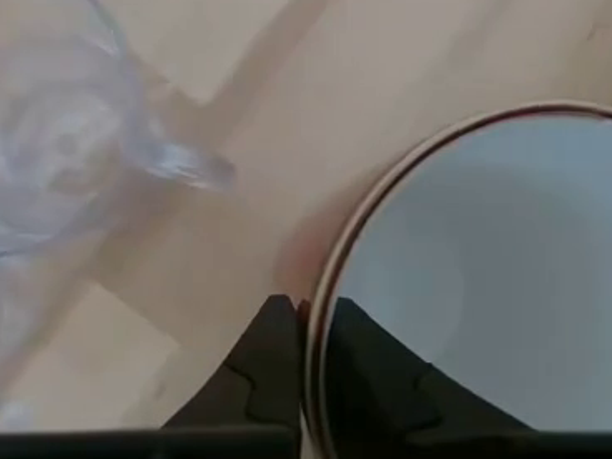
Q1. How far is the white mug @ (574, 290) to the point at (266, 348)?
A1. The distance is about 9.1cm.

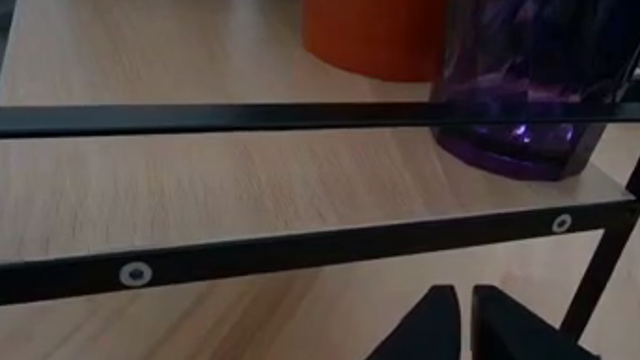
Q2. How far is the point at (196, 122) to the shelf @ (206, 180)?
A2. The distance is about 4.2cm.

